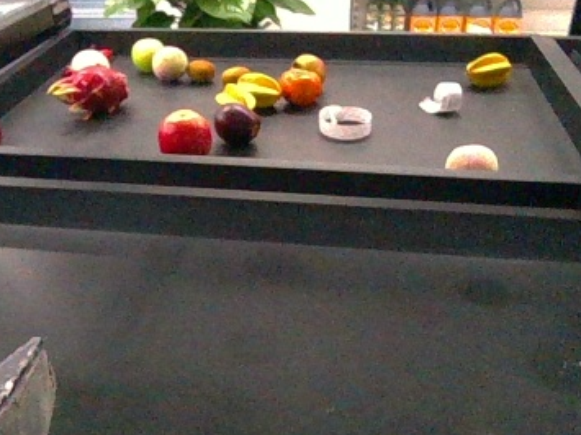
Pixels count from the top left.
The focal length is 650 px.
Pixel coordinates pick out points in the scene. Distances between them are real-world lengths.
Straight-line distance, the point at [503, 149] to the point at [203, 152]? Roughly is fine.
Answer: approximately 52 cm
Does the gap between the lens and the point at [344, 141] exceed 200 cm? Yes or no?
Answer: no
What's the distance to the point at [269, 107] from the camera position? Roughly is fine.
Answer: approximately 131 cm
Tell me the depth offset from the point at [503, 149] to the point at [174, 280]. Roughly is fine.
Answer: approximately -31 cm
